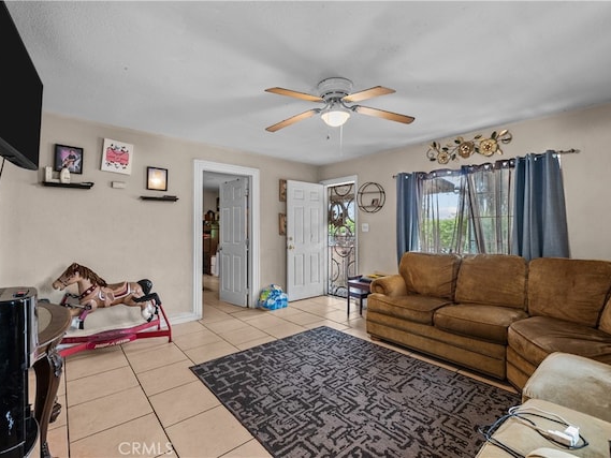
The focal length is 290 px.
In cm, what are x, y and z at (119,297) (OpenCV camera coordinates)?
(-198, 74, 321)

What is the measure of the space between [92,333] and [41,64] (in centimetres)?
266

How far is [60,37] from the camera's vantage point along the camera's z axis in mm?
1873

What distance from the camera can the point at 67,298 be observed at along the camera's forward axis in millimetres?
3101

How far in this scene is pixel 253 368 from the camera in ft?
8.70

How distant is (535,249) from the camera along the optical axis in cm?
296

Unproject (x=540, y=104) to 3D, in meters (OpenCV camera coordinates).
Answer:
(2.28, -1.20, 2.69)

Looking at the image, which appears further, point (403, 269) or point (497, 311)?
point (403, 269)

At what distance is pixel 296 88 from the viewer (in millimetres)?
2446

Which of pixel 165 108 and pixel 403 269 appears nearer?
pixel 165 108

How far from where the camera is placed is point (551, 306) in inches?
97.0

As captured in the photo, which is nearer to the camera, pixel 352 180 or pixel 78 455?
pixel 78 455

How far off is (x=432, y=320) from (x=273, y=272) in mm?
2808

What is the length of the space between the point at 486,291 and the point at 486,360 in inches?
30.7

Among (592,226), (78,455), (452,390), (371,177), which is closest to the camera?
(78,455)

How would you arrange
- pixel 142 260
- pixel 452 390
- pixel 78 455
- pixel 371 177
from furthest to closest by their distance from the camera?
pixel 371 177
pixel 142 260
pixel 452 390
pixel 78 455

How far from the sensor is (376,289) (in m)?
3.37

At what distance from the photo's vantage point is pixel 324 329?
11.9ft

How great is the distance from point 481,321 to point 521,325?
0.92 feet

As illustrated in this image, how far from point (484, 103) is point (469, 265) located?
1.67m

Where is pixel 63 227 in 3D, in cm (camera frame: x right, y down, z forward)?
(-255, -1, 320)

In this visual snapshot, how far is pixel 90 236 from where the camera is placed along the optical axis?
3347 mm

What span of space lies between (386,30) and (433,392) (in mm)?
2556
